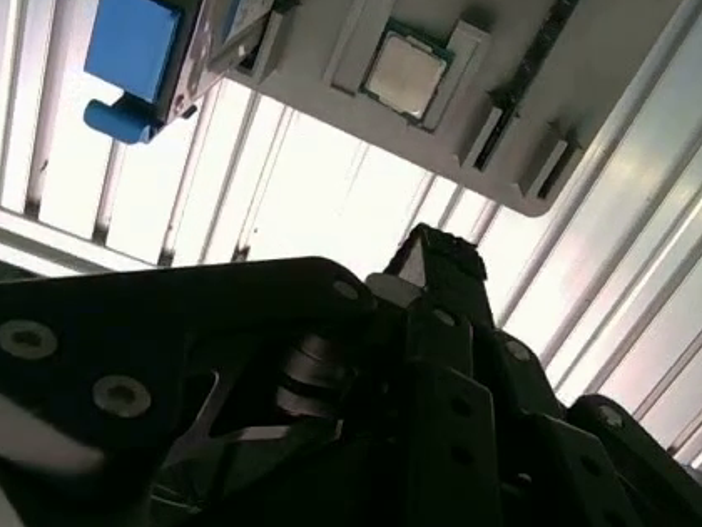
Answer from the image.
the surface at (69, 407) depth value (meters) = 0.069
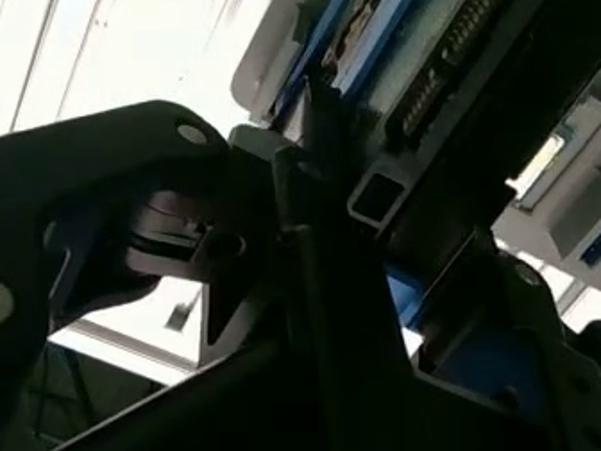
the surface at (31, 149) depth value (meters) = 0.090
